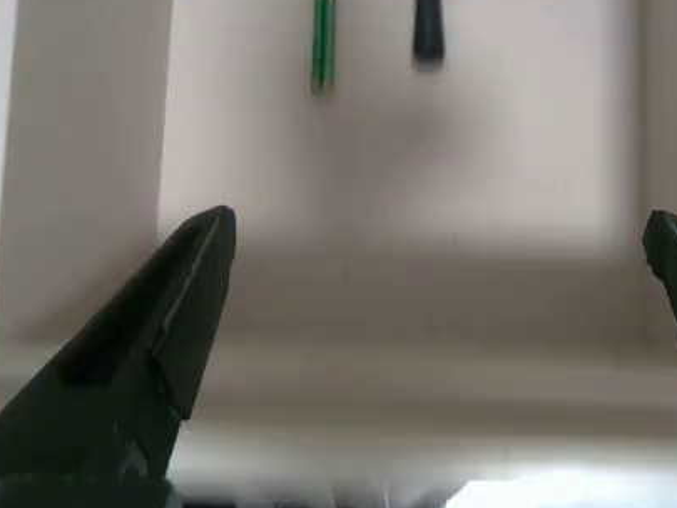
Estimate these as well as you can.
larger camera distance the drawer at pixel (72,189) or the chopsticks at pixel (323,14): The chopsticks.
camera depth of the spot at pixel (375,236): 37cm.
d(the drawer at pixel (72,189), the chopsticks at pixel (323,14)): 21cm.
